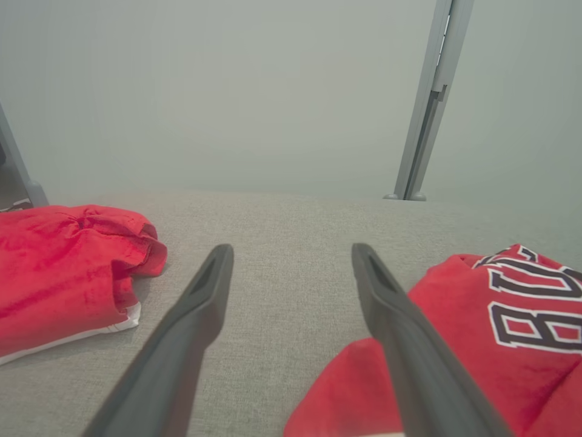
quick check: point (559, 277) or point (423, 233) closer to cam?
Point (559, 277).
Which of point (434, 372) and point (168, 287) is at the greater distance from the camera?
Point (168, 287).
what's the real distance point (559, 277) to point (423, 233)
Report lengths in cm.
Roughly 17.6 centimeters.
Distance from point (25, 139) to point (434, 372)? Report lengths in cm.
Roughly 98.1 centimeters.
